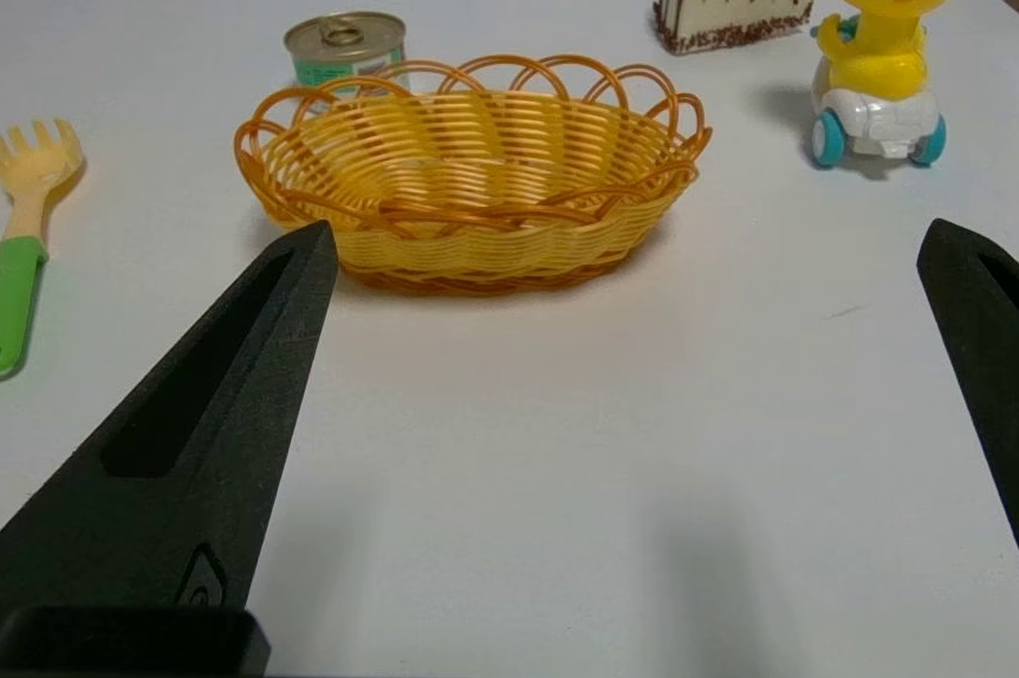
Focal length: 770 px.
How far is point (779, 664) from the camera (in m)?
0.19
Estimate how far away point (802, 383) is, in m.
0.26
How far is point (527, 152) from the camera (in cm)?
33.8
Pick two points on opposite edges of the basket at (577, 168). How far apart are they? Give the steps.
Actual span: about 16.7 cm
Opposite edges: (242, 174), (696, 174)
Span in pixels = 696 - 242 = 454 px
